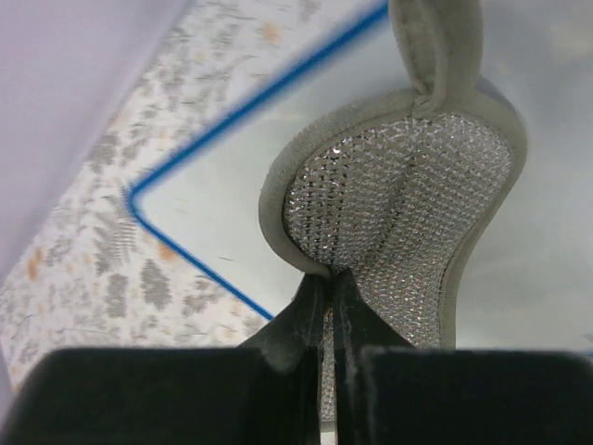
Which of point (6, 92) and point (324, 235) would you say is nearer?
point (324, 235)

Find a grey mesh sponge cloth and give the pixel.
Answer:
(398, 209)

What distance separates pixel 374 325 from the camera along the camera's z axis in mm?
90

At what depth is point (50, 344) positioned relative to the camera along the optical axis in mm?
681

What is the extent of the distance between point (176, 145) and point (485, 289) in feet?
1.17

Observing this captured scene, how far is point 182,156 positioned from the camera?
0.562ft

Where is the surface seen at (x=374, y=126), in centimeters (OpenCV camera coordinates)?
(2.1, -2.6, 10.6)

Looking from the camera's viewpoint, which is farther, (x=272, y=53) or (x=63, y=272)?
(x=63, y=272)

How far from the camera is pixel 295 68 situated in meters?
0.13

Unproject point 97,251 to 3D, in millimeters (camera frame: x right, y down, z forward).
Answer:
(-267, 40, 564)

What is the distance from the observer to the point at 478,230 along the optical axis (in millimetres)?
137

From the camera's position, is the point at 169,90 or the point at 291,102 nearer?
the point at 291,102

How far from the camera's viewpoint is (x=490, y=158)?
117mm

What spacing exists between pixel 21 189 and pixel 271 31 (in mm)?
458

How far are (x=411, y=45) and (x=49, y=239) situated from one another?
69.3cm

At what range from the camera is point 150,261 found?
487 millimetres

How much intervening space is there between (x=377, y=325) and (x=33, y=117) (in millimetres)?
538

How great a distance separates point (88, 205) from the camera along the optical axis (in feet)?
1.87
